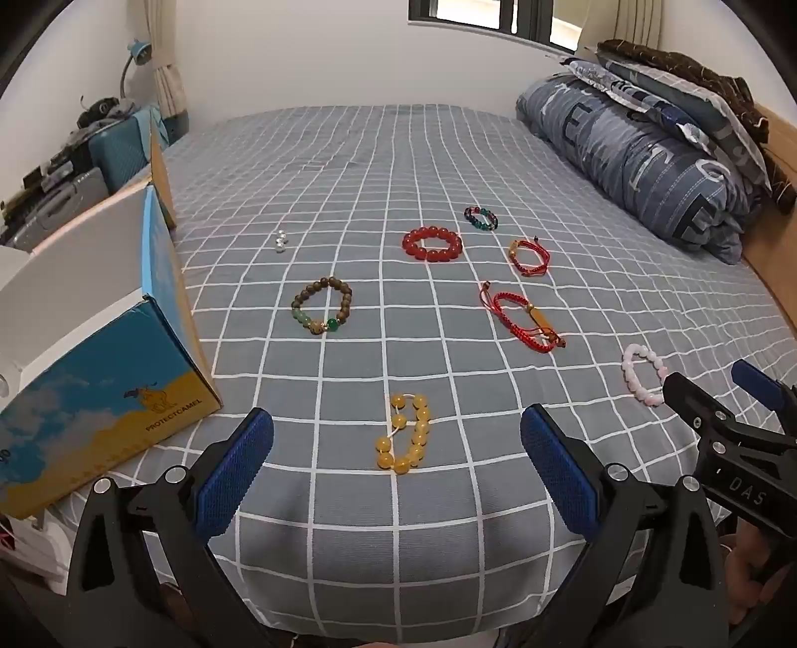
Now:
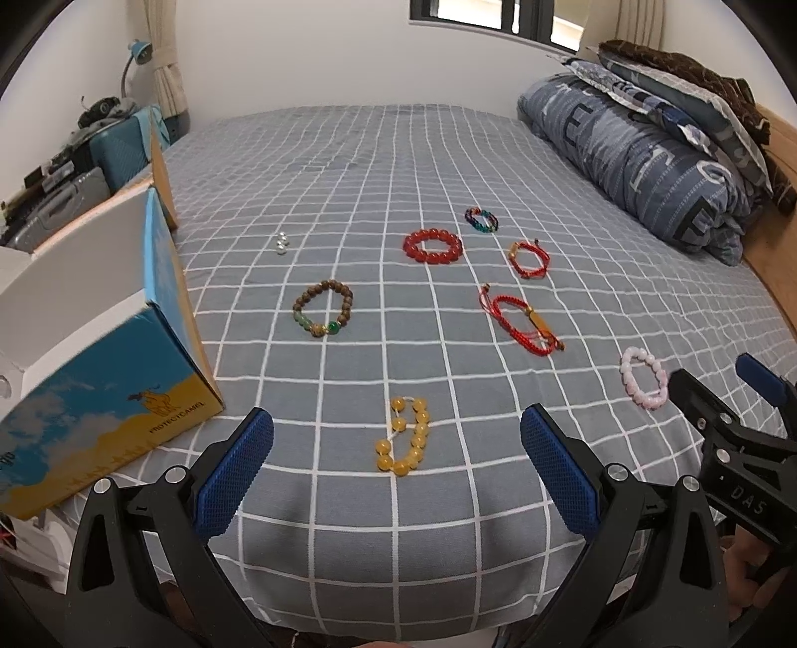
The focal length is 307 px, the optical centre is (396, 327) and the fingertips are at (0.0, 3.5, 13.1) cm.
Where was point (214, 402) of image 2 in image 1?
[212, 399]
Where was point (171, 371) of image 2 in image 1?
[167, 367]
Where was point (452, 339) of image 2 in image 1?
[452, 336]
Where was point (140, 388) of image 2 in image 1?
[136, 384]
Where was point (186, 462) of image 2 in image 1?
[183, 461]
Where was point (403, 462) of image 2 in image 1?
[404, 460]
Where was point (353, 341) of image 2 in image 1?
[353, 338]
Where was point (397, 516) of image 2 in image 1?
[397, 515]
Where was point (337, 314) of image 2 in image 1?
[336, 311]
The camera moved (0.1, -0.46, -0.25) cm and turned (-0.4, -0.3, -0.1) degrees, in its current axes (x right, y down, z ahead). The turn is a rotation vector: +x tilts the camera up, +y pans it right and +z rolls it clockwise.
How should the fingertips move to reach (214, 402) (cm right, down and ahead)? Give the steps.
Match in image 1: (212, 399)
Lens distortion: too large to triangulate
Depth by eye ≈ 19.4 cm
Right of the camera ≈ -13.4 cm
Down from the camera ≈ 5.5 cm
Offset = (right, down, depth) − fingertips = (-13.4, 5.5, 19.4) − (0.0, 3.5, 13.1) = (-13.4, 2.0, 6.3) cm
Would closing now pinch that exact spot? no
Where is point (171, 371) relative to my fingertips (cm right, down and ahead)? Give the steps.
Match in image 1: (167, 367)
Lens distortion: too large to triangulate
Depth by eye ≈ 15.2 cm
Right of the camera ≈ -14.0 cm
Down from the camera ≈ 2.7 cm
Offset = (right, down, depth) − fingertips = (-14.0, 2.7, 15.2) − (0.0, 3.5, 13.1) = (-14.0, -0.8, 2.1) cm
Would closing now pinch that exact spot? no
